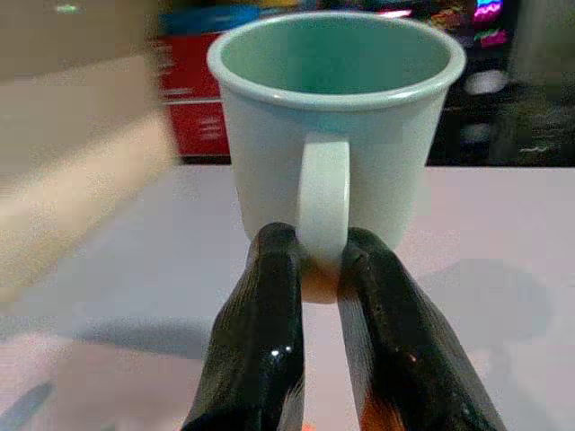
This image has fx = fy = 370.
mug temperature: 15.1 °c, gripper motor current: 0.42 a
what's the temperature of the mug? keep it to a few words 15.1 °c
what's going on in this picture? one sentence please a gripper with two dark fingers is holding a mug by its handle over a pale surface, with a blurry background behind it.
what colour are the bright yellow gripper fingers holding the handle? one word black
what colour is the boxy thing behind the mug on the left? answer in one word red
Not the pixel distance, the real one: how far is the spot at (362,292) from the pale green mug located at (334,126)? 44mm
